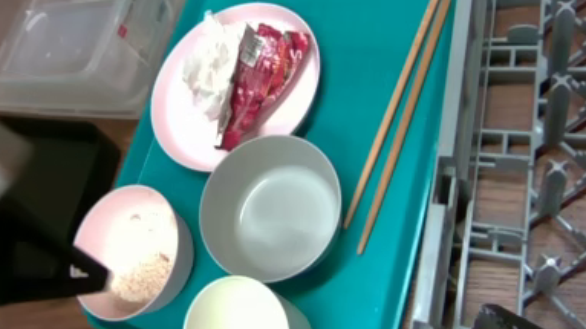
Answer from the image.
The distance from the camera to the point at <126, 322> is 0.455 meters.
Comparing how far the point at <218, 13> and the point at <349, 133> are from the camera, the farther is the point at <218, 13>.
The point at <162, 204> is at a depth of 0.438 meters.
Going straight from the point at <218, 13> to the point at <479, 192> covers 0.309 meters.
